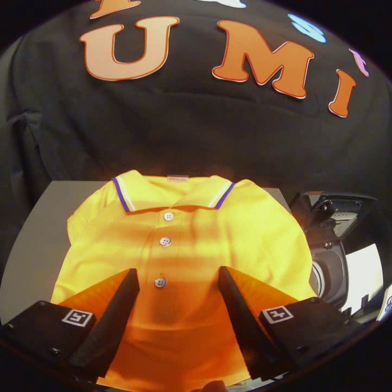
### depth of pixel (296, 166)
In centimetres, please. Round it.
About 73 centimetres.

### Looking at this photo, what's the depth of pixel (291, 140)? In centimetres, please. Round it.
Estimated at 62 centimetres.

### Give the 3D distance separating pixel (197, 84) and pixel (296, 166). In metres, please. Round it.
Around 0.59 metres, point to point.

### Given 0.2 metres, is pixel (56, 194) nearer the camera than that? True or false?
False

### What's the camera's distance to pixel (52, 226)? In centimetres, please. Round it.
I'd estimate 24 centimetres.

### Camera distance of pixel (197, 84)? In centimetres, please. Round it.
That's 45 centimetres.

